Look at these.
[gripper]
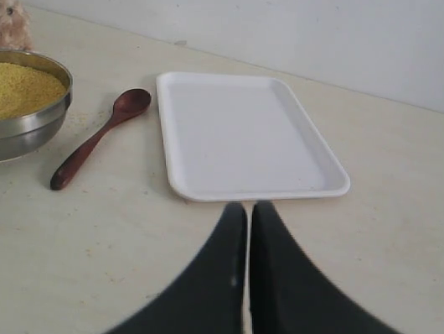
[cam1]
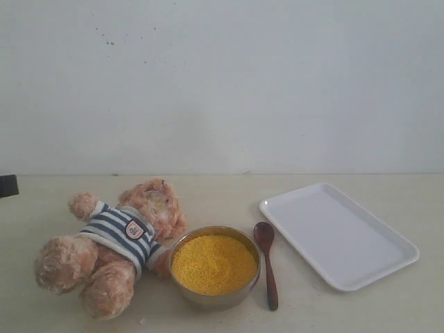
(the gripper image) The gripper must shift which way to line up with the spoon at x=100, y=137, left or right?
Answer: Left for the spoon at x=100, y=137.
